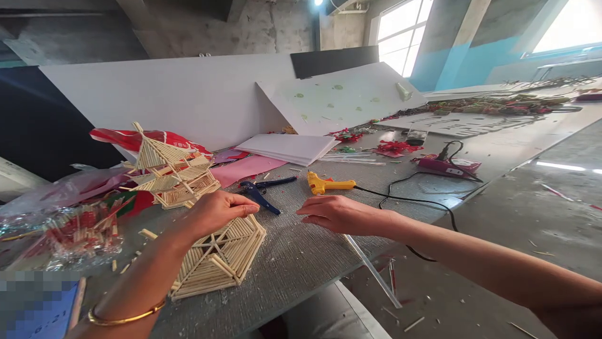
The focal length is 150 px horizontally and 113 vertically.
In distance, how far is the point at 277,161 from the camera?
23.75 inches

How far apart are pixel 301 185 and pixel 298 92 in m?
0.856

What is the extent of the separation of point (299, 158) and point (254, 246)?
1.460 ft

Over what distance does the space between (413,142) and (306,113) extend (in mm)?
547

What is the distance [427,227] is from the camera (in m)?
0.228

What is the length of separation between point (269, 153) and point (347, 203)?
1.718 feet

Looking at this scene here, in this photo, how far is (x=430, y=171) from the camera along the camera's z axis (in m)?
0.455

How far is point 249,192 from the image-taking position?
405 millimetres

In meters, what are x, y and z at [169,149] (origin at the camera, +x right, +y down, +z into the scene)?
(-0.342, -0.069, 0.337)

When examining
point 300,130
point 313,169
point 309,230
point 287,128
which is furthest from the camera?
point 287,128

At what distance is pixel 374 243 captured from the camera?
10.67 inches

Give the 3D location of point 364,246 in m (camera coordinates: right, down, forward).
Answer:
(0.099, 0.165, 0.265)

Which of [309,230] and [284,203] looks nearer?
[309,230]

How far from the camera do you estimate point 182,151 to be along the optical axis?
360 mm

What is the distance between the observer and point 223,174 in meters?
0.523

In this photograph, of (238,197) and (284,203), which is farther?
(284,203)

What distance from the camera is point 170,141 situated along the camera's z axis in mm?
480

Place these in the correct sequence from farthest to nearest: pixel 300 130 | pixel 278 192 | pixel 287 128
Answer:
pixel 287 128 → pixel 300 130 → pixel 278 192

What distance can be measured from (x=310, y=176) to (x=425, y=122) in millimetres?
823

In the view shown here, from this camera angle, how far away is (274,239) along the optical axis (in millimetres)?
281

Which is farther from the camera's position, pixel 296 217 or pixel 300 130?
pixel 300 130

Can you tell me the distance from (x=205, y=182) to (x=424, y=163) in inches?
26.72

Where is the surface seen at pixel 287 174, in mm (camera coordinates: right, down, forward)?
(-47, 23, 497)
